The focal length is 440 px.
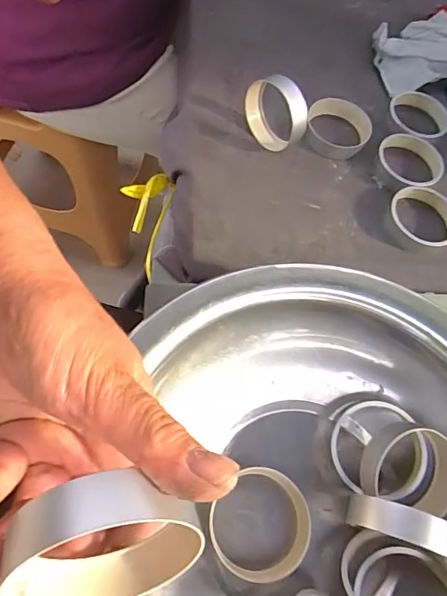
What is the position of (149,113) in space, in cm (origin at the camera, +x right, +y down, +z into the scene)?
(-11.0, -27.3, 63.8)

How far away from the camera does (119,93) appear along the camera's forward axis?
602 mm

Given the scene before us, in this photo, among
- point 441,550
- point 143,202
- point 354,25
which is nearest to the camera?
point 441,550

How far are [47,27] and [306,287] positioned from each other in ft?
1.570

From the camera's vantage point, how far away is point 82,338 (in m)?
0.163

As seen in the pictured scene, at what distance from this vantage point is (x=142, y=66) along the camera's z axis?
61.2cm

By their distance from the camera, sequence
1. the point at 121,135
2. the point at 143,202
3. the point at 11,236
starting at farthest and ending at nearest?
the point at 121,135, the point at 143,202, the point at 11,236

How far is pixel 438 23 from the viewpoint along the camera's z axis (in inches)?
18.73

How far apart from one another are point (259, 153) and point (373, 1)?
0.282 metres

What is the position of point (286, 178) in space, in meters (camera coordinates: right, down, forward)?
(0.060, -0.114, 0.417)

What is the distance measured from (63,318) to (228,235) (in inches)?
9.65

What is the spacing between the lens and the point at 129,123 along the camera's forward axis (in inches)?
25.90

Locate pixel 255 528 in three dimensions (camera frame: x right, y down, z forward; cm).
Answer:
(2.1, 15.4, 29.8)

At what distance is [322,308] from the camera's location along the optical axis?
0.308 m

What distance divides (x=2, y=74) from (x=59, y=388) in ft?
1.955

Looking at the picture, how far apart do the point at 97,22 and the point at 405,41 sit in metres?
0.365

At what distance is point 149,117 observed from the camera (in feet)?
2.080

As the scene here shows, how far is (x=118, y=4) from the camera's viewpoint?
1.775 feet

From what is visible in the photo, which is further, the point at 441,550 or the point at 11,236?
the point at 441,550

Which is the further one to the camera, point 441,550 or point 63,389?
point 441,550

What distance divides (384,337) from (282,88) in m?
0.230

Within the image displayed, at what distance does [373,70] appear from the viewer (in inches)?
18.96

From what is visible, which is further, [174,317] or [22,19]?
[22,19]
